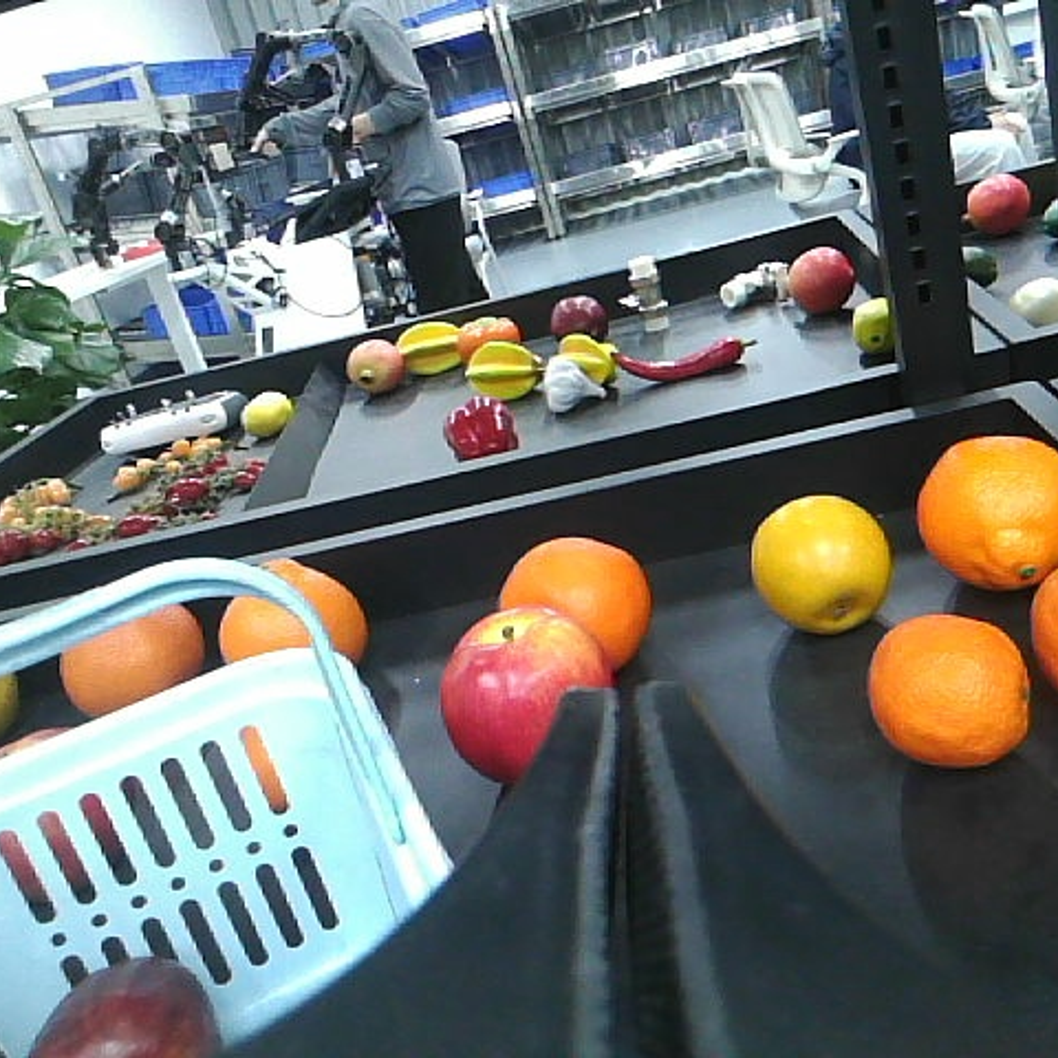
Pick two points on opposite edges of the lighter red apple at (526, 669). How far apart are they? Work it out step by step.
Physical size ≈ 8.9 cm
Opposite edges: (455, 742), (573, 623)
Size in pixels = sqrt((573 - 455)^2 + (742 - 623)^2) = 168 px
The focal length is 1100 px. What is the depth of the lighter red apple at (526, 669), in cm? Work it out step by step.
Depth = focal length * physical size / size in pixels = 1100 * 8.9 / 168 = 58.3 cm
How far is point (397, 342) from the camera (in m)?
1.610
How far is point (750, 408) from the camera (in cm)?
90.7
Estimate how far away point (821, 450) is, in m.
0.804
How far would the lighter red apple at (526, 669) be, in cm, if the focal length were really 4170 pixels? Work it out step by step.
Depth = focal length * physical size / size in pixels = 4170 * 8.9 / 168 = 220.9 cm
